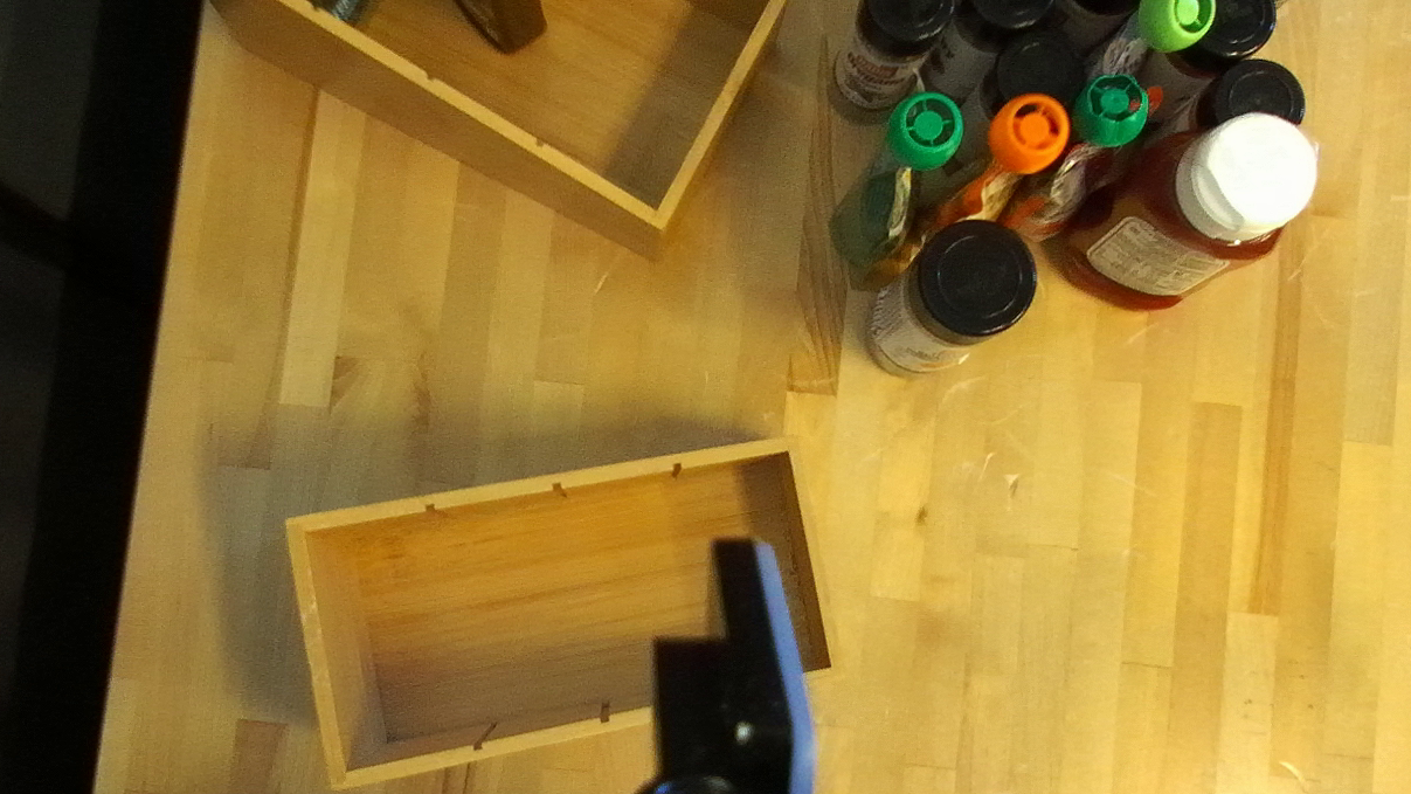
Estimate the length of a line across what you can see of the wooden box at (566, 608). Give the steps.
Actual size ~ 26.3 cm
Endpoints: (307, 654), (812, 566)
Size in the image = sqrt((812 - 307)**2 + (654 - 566)**2) = 513 px
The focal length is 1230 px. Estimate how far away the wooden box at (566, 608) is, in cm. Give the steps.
Distance from the camera = focal length * actual size / size in the image = 1230 * 26.3 / 513 = 63.1 cm
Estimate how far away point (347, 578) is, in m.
0.641
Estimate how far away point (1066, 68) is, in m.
0.590
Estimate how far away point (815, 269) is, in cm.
69.1
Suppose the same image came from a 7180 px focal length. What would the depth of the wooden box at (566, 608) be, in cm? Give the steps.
Distance from the camera = focal length * actual size / size in the image = 7180 * 26.3 / 513 = 368.1 cm
